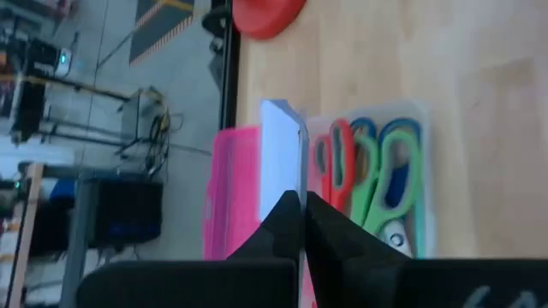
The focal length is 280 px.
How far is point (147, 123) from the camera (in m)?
2.760
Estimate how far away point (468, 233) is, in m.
0.216
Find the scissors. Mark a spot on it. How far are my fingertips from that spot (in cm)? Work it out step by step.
Where the fingertips would meet: pixel (301, 204), depth ≈ 11.0 cm
Scissors: pixel (385, 193), depth ≈ 23.2 cm
Ahead = object depth - fingertip depth = 23.2 - 11.0 = 12.2 cm
Right of the fingertips ≈ 8.2 cm
Down from the fingertips ≈ 1.2 cm
Distance = √(ahead² + right² + down²) = √(12.2² + 8.2² + 1.2²) = 14.7 cm
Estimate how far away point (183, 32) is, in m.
2.567
